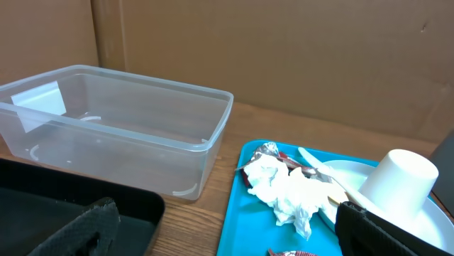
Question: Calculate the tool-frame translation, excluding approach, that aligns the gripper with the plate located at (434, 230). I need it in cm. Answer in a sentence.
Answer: To center the plate located at (434, 230) on the tool axis, the gripper moves 28.1 cm to the right and 18.8 cm down.

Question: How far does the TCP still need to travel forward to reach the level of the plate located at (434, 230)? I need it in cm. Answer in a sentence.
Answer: Along where the gripper points, the separation between its tips and the plate located at (434, 230) is 14.8 cm.

